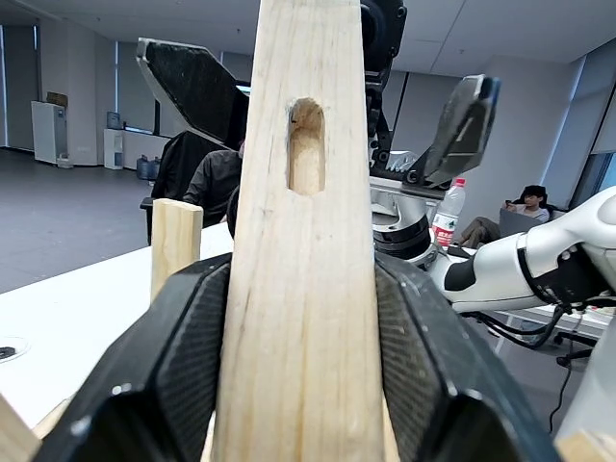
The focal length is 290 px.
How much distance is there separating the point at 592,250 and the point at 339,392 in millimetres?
295

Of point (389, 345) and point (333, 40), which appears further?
point (333, 40)

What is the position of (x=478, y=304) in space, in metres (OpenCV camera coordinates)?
(0.185, 0.063, 0.316)

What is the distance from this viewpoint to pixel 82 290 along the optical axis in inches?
20.42

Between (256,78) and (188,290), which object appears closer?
(188,290)

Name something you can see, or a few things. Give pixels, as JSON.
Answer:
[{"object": "plastic bottle", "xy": [444, 218]}]

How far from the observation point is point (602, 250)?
0.787ft

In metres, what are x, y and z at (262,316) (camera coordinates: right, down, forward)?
(-0.012, 0.018, 0.074)

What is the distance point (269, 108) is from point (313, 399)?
0.085m

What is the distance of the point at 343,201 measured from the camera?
0.084 metres

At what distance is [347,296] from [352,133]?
52 mm

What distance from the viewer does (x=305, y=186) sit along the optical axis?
0.089 m

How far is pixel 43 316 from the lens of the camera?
1.422ft

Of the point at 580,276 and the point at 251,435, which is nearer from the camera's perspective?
the point at 251,435

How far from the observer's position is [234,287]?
75mm

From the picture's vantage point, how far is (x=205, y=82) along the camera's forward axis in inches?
4.81

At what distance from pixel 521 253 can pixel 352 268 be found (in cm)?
28.3

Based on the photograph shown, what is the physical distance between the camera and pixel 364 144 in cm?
9.2
